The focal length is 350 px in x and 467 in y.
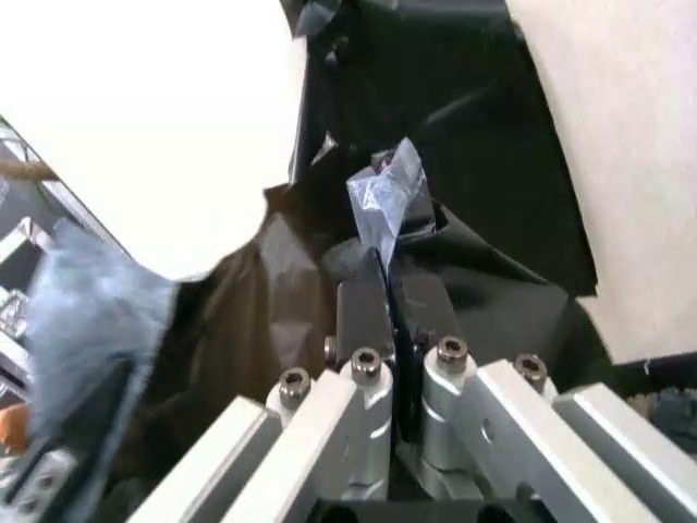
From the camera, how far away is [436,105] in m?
0.347

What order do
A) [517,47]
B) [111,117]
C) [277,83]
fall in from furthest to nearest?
[111,117] > [277,83] > [517,47]

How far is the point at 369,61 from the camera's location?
0.341 metres

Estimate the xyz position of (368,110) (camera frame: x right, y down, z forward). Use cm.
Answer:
(2.4, -11.8, 36.4)

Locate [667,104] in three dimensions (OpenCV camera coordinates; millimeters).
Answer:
(293, -109, 320)

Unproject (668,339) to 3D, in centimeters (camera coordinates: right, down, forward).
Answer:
(41.7, 7.2, 45.4)

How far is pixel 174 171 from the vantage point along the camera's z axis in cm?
56.5

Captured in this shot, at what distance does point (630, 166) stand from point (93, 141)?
748 millimetres

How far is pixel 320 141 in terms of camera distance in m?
0.401

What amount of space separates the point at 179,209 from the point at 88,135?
0.166 metres

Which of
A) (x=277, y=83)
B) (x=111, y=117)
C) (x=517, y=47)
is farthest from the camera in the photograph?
(x=111, y=117)

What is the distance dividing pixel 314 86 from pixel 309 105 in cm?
1.7

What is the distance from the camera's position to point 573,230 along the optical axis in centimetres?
37.3

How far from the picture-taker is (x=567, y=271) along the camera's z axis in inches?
15.72

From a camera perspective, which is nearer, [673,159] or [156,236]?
[673,159]

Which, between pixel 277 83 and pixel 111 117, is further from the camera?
pixel 111 117

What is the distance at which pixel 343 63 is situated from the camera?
1.139ft

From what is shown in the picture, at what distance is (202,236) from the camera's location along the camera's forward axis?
63.0 cm

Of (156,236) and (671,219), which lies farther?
(156,236)

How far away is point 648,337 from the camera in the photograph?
0.461 meters

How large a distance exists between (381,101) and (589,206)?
0.250 meters

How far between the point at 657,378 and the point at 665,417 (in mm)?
40
